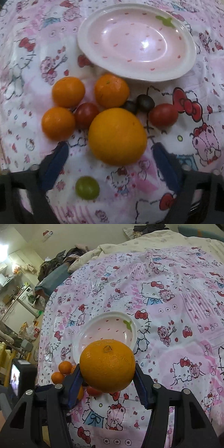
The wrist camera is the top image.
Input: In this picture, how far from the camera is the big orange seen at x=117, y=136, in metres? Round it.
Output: approximately 0.10 metres
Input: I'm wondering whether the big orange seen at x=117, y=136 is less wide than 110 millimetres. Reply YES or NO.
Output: YES
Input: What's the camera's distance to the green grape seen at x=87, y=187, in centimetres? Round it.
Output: approximately 11 centimetres
